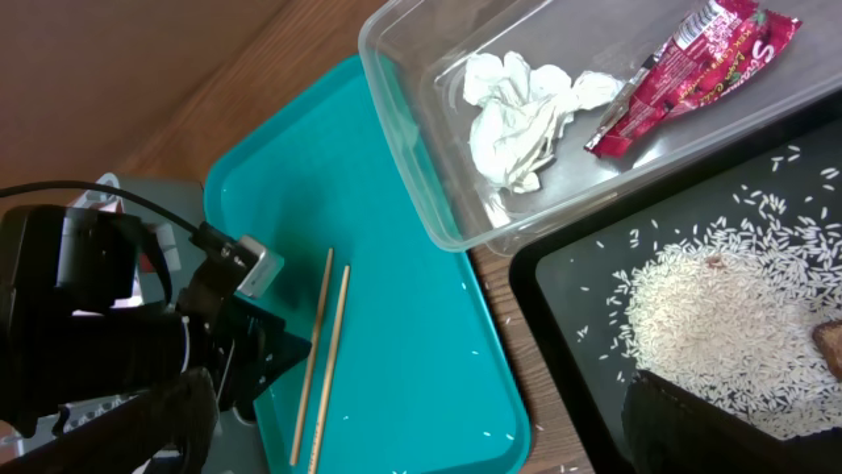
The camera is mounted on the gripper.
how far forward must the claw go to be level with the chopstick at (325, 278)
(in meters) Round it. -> 0.31 meters
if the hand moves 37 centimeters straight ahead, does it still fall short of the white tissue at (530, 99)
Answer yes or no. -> No
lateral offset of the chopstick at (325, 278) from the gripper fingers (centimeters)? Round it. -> Left: 10 centimeters
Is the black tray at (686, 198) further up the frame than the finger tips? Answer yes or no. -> Yes
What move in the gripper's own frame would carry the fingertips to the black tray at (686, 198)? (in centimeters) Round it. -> Right: 19 centimeters, down: 3 centimeters, forward: 21 centimeters
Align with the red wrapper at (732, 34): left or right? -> Right
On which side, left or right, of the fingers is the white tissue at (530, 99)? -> Right
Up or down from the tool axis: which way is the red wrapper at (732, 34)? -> Up
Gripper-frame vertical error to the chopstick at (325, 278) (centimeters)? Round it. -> Down: 16 centimeters
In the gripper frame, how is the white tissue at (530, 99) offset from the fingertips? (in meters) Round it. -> Right: 0.09 meters, up: 0.03 meters, forward: 0.28 meters
